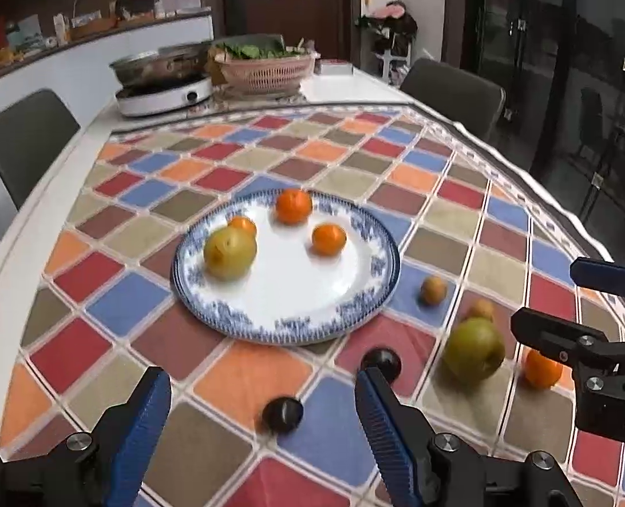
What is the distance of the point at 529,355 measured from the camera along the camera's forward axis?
0.245 m

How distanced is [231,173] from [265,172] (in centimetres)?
5.0

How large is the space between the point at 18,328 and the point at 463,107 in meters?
0.956

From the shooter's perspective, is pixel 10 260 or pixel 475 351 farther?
pixel 10 260

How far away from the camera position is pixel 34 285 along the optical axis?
1.009ft

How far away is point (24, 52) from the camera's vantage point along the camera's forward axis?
128.1cm

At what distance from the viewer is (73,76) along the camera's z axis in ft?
4.642

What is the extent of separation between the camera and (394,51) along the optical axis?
193.1 cm

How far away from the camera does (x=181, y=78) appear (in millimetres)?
712

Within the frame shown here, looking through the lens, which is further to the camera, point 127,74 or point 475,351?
point 127,74

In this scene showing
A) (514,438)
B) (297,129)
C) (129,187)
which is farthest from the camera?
(297,129)

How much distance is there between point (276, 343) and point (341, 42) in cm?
252.6

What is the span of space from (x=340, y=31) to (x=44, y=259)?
2.492 metres

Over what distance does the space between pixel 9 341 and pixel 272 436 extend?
28.0 cm

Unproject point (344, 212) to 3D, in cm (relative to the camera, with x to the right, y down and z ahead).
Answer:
(3.7, -4.7, 39.9)

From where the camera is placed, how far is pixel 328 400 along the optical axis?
23.8 centimetres

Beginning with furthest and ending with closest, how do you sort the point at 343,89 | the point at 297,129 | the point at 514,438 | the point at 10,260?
the point at 343,89 → the point at 297,129 → the point at 10,260 → the point at 514,438

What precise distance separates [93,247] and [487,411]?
43.9 cm

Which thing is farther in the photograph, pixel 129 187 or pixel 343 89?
pixel 343 89

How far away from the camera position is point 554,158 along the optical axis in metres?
1.272

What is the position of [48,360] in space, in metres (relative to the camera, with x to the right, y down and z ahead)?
(-0.233, 0.093, 0.238)

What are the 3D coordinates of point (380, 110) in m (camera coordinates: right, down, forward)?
(0.164, -0.328, 0.755)

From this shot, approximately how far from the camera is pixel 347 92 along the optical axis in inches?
34.44
